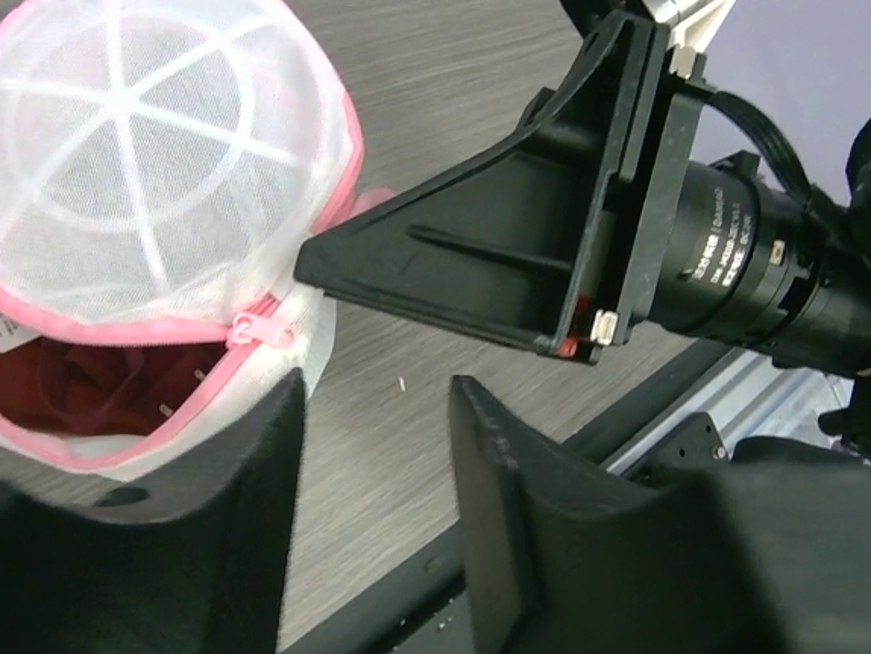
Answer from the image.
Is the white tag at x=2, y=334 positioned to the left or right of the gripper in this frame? left
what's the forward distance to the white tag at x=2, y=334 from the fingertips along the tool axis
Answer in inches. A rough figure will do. 2 inches
